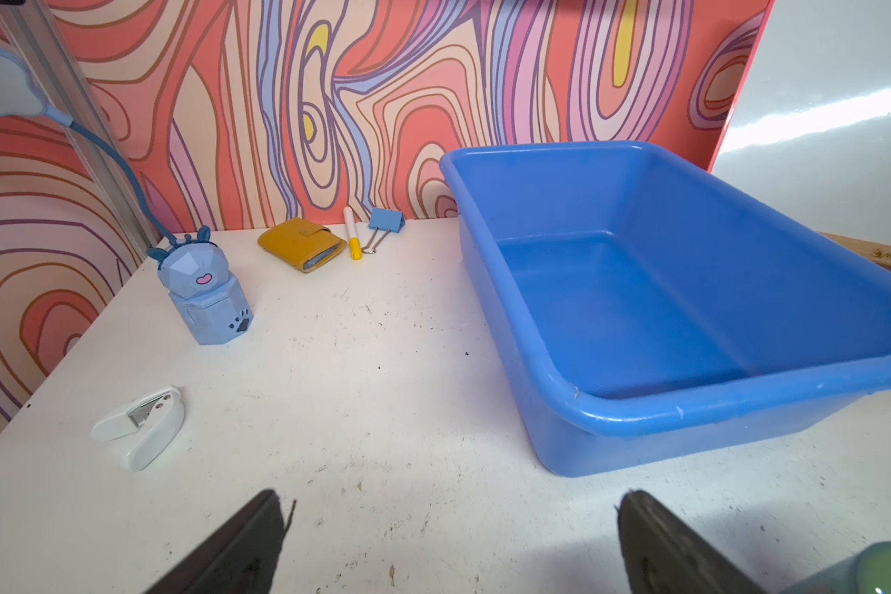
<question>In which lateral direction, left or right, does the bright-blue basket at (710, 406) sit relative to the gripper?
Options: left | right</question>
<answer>right</answer>
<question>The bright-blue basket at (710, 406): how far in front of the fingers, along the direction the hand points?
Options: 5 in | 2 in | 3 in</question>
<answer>3 in</answer>
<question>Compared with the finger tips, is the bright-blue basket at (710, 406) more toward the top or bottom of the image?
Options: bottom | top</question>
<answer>top</answer>
